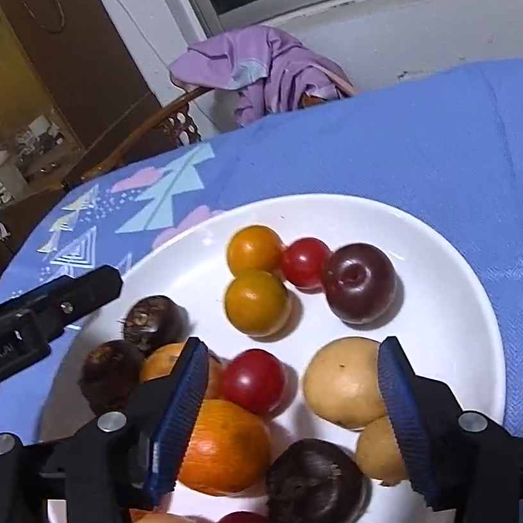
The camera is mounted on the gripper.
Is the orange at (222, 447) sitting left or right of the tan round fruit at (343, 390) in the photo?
left
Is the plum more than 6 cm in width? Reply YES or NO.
NO
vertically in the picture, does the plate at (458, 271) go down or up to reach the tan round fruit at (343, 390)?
down
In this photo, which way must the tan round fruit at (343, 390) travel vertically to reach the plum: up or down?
up
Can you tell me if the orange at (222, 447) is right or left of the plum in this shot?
left
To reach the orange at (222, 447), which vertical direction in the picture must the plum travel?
down
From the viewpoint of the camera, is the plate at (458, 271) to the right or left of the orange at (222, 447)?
right
